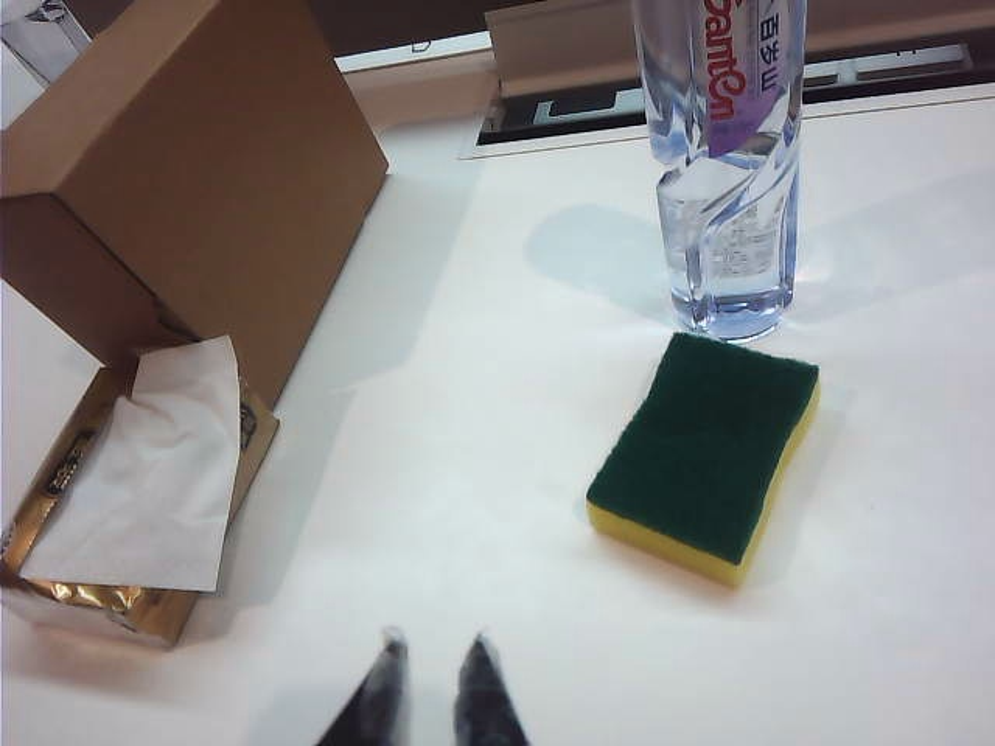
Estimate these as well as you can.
1. How wide should I open the fingers to get around the sponge near (708, 449)? Measure in centimeters. Format: JSON
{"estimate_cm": 6.7}
2. Please estimate how far the sponge near (708, 449) lies from the bottle near (725, 154). Measure in centimeters. Format: JSON
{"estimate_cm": 12.4}
3. Can you estimate how long the sponge near (708, 449) is? Measure in centimeters. Format: JSON
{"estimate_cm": 10.5}
